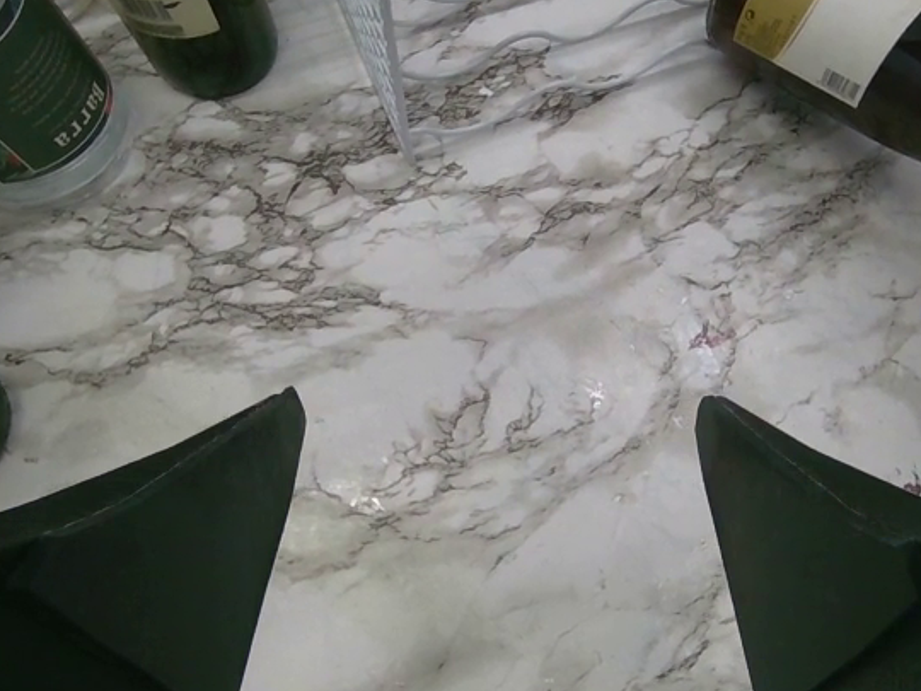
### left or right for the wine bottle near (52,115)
Left.

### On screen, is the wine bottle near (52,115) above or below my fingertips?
Above.

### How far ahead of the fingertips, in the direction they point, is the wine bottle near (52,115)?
19.4 centimetres.

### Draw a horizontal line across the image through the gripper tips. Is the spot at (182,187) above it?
Yes.

